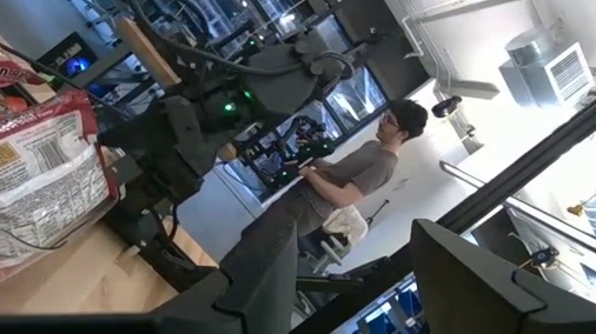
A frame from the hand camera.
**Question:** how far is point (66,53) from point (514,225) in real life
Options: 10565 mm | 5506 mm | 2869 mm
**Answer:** 5506 mm

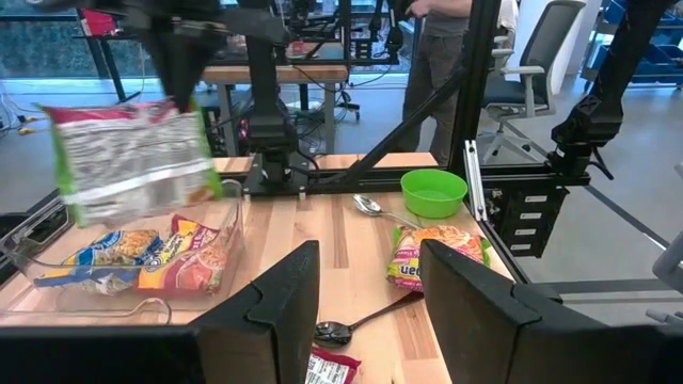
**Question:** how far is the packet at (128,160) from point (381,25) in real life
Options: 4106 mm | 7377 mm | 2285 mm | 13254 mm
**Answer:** 2285 mm

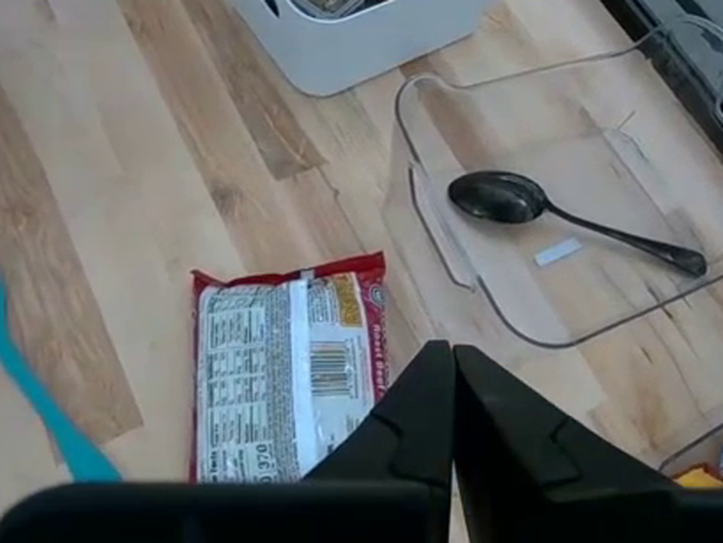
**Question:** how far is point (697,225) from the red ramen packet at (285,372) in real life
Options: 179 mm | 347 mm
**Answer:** 347 mm

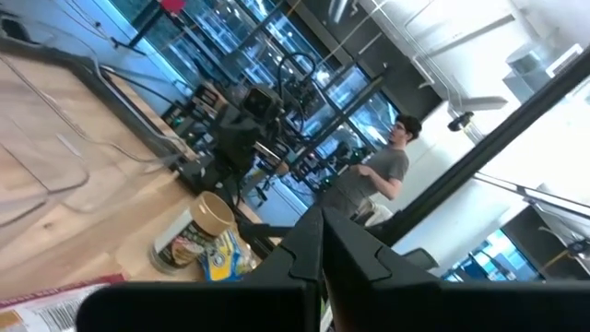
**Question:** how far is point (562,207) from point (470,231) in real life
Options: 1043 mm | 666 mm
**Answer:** 1043 mm

